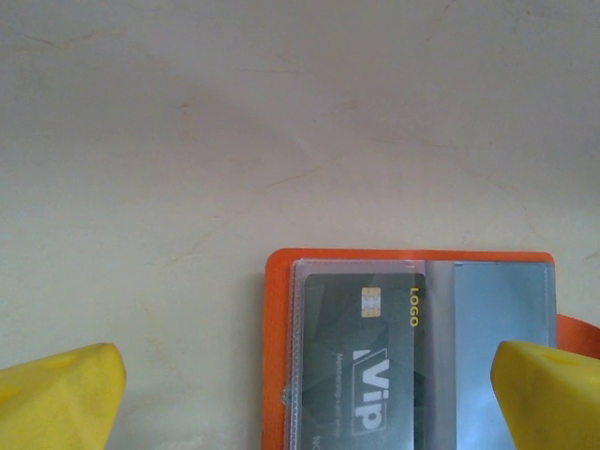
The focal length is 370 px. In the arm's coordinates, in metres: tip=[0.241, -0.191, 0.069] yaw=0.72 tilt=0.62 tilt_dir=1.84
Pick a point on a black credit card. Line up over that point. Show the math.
Black credit card: pixel (363, 325)
Where the gripper would land: (274, 333)
Error right in the picture ≈ 0.033 m
Error up in the picture ≈ 0.001 m
Picture right, in the arm's axes = (cos(yaw), sin(yaw)) = (cos(0.72), sin(0.72)) = (0.752, 0.659)
Picture up, in the arm's axes = (-sin(yaw), cos(yaw)) = (-0.659, 0.752)
Move = error right * picture right + error up * picture up = 0.033 * (0.752, 0.659) + 0.001 * (-0.659, 0.752) = (0.024, 0.022) m
New position = tip + move = (0.241, -0.191) + (0.024, 0.022) = (0.265, -0.169) m
Length of the move = sqrt(0.024^2 + 0.022^2) = 0.033 m
Already lined up (within 0.02 m)? 0.033 >= 0.02, so no
